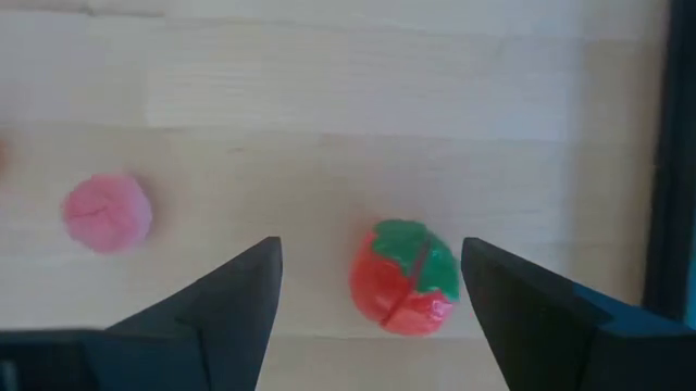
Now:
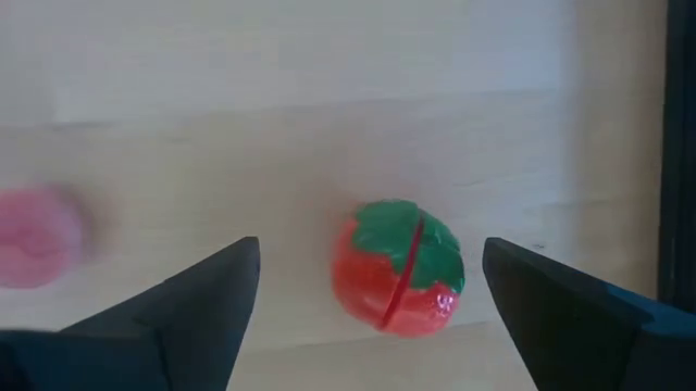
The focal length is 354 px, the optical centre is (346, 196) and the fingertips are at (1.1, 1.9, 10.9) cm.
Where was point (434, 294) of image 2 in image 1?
[430, 299]
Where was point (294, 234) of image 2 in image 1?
[321, 238]
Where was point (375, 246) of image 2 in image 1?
[389, 253]
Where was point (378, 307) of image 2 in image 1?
[385, 305]
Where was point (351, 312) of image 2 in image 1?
[361, 308]
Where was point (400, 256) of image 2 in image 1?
[408, 264]
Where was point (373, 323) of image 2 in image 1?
[378, 319]
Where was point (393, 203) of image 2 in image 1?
[406, 222]
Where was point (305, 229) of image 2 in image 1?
[330, 235]
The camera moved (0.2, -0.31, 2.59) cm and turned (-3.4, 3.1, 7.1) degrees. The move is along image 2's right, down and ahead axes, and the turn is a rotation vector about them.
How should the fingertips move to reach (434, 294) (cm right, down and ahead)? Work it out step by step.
Same point in image 1: (430, 299)
Lens distortion: small
With the camera's turn undone = (430, 299) rotated by (3.4, -3.1, -7.1) degrees = (419, 266)
Disparity in y = 266 - 294 = -28 px
Pixels from centre = 266 - 196 = 70 px
Depth = (focal length × move down - pixels from centre × move ahead) / disparity = (354 × (-0.31) - 70 × 2.59) / (-28) = (-109.74 - 181.3) / (-28) = -291.04 / (-28) = 10.4 cm
Right of the camera = (x - centre x) × depth / focal length = (434 - 346) × 10.4 / 354 = 2.6 cm
Down from the camera = (y - centre y) × depth / focal length = (294 - 196) × 10.4 / 354 = 2.9 cm
Offset = (right, down, depth) - fingertips = (2.6, 2.9, 10.4) - (1.1, 1.9, 10.9) = (1.5, 1.0, -0.5) cm
Between the fingers? yes
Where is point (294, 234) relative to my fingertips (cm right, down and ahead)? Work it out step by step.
Same point in image 1: (321, 238)
Lens distortion: small
With the camera's turn undone = (321, 238) rotated by (3.4, -3.1, -7.1) degrees = (306, 221)
Disparity in y = 221 - 234 = -13 px
Pixels from centre = 221 - 196 = 25 px
Depth = (focal length × move down - pixels from centre × move ahead) / disparity = (354 × (-0.31) - 25 × 2.59) / (-13) = (-109.74 - 64.75) / (-13) = -174.49 / (-13) = 13.4 cm
Right of the camera = (x - centre x) × depth / focal length = (294 - 346) × 13.4 / 354 = -2.0 cm
Down from the camera = (y - centre y) × depth / focal length = (234 - 196) × 13.4 / 354 = 1.4 cm
Offset = (right, down, depth) - fingertips = (-2.0, 1.4, 13.4) - (1.1, 1.9, 10.9) = (-3.1, -0.5, 2.5) cm
Between the fingers? no
